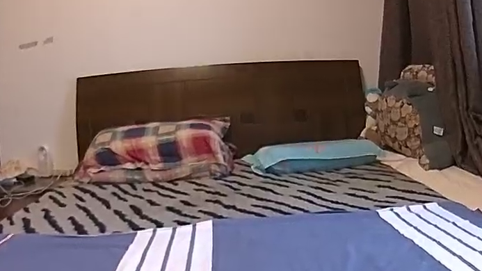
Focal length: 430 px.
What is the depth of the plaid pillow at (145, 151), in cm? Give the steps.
True size ≈ 63.2 cm
Opposite edges: (84, 156), (228, 146)
Apparent size = √((228 - 84)² + (156 - 146)²) = 144 px
Depth = focal length · true size / apparent size = 430 · 63.2 / 144 = 188.7 cm
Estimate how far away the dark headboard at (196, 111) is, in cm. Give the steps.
True size ≈ 146.5 cm
Opposite edges: (76, 117), (363, 103)
Apparent size = √((363 - 76)² + (117 - 103)²) = 287 px
Depth = focal length · true size / apparent size = 430 · 146.5 / 287 = 219.5 cm
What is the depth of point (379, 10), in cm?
208.7
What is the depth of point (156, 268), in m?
0.842
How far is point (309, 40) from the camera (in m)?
2.112
